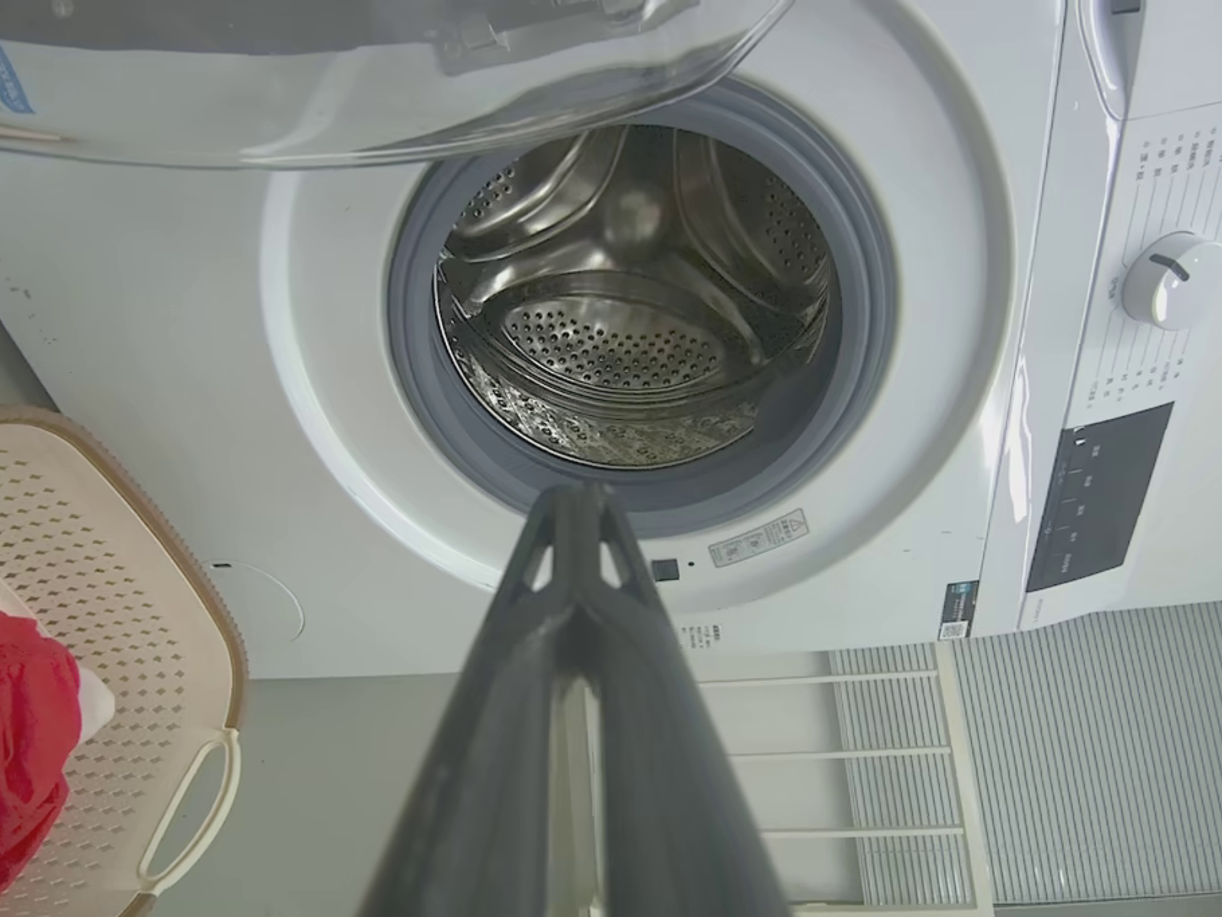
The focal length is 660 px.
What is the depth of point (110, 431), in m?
0.529
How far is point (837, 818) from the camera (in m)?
2.190
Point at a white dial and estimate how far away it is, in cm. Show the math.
Location: (1174, 279)
Edges: (1158, 326), (1192, 232)
Size in the image = sqrt((1192 - 1158)^2 + (326 - 232)^2) = 100 px
Physical size ≈ 5.6 cm
Distance from the camera = focal length * physical size / size in the image = 660 * 5.6 / 100 = 37.0 cm
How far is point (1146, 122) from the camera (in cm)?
35.0
